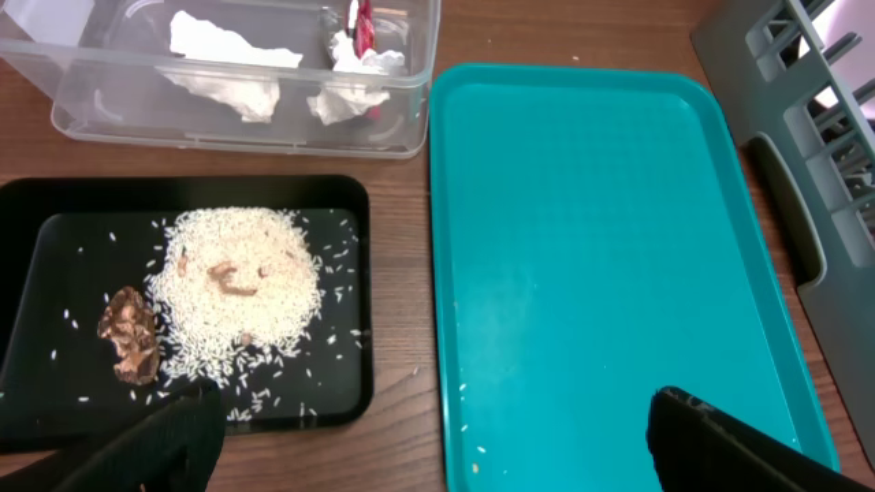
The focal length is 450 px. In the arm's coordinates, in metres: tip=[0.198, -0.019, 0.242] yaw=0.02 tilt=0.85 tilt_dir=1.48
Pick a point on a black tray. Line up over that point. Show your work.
Black tray: at (62, 213)
Going straight down, the gripper lands at: (394, 421)
Gap right in the picture ≈ -0.269 m
Gap up in the picture ≈ 0.149 m
Picture right, in the arm's axes = (cos(yaw), sin(yaw)) = (cos(0.02), sin(0.02)) = (1.000, 0.020)
Picture up, in the arm's axes = (-sin(yaw), cos(yaw)) = (-0.020, 1.000)
Move = gap right * picture right + gap up * picture up = -0.269 * (1.000, 0.020) + 0.149 * (-0.020, 1.000) = (-0.272, 0.144) m
Target = tip + move = (0.198, -0.019) + (-0.272, 0.144) = (-0.074, 0.125) m
Distance to move = sqrt((-0.272)^2 + 0.144^2) = 0.308 m
Already lined up (within 0.02 m)? 0.308 >= 0.02, so no
